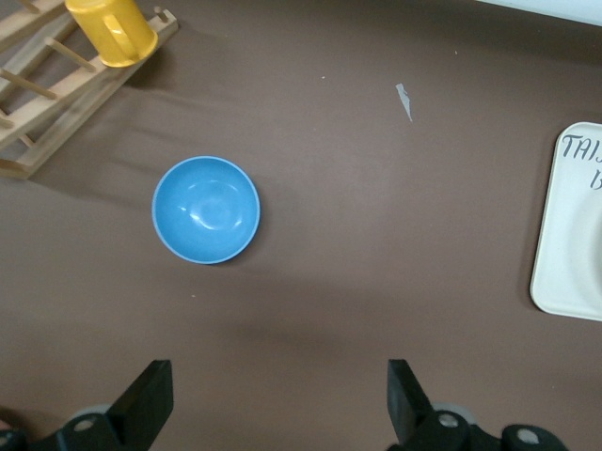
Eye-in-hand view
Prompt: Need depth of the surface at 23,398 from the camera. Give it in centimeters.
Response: 51.6

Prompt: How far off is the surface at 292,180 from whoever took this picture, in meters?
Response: 0.503

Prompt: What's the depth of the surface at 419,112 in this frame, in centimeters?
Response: 49.9

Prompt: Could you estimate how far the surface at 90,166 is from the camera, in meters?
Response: 0.504

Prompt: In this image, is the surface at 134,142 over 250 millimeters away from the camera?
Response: yes

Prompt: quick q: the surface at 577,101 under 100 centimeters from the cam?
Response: yes

